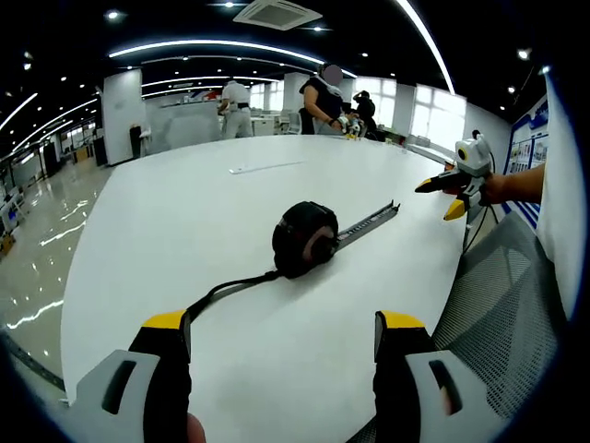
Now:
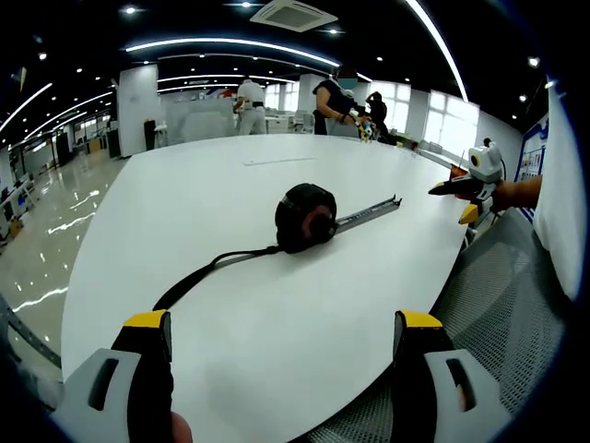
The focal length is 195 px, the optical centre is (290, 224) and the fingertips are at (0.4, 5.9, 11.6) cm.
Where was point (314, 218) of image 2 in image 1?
[316, 241]
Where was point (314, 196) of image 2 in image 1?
[316, 217]
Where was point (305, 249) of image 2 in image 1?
[306, 272]
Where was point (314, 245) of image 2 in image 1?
[315, 266]
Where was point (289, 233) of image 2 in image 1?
[288, 258]
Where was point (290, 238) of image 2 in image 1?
[291, 264]
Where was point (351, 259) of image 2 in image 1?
[355, 278]
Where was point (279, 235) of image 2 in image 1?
[277, 259]
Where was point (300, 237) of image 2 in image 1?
[302, 262]
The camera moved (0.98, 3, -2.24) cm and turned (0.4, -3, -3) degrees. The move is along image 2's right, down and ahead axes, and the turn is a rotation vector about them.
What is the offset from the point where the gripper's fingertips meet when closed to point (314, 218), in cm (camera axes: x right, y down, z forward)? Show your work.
Match in image 1: (316, 241)
Lens distortion: small
With the camera's turn undone = (316, 241) rotated by (-0.4, 3, 3) degrees = (326, 244)
Disparity in y = 244 - 218 = 26 px
Pixels from centre = 244 - 224 = 20 px
Depth = (focal length * move down - pixels from centre * move ahead) / disparity = (195 * 3 - 20 * (-2.24)) / 26 = (585 - (-44.8)) / 26 = 629.8 / 26 = 24.2 cm
Right of the camera = (x - centre x) * depth / focal length = (314 - 290) * 24.2 / 195 = 3.0 cm
Down from the camera = (y - centre y) * depth / focal length = (218 - 224) * 24.2 / 195 = -0.7 cm
From the fingertips = (right, down, depth) - fingertips = (3.0, -0.7, 24.2) - (0.4, 5.9, 11.6) = (2.6, -6.6, 12.6) cm
Would closing now pinch that exact spot? no
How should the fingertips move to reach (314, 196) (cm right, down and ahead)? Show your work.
Match in image 1: (316, 217)
Lens distortion: small
With the camera's turn undone = (316, 217) rotated by (-0.4, 3, 3) degrees = (327, 220)
Disparity in y = 220 - 196 = 24 px
Pixels from centre = 220 - 224 = -4 px
Depth = (focal length * move down - pixels from centre * move ahead) / disparity = (195 * 3 - (-4) * (-2.24)) / 24 = (585 - 8.96) / 24 = 576.04 / 24 = 24.0 cm
Right of the camera = (x - centre x) * depth / focal length = (314 - 290) * 24.0 / 195 = 3.0 cm
Down from the camera = (y - centre y) * depth / focal length = (196 - 224) * 24.0 / 195 = -3.4 cm
From the fingertips = (right, down, depth) - fingertips = (3.0, -3.4, 24.0) - (0.4, 5.9, 11.6) = (2.6, -9.3, 12.4) cm
Would closing now pinch that exact spot? no
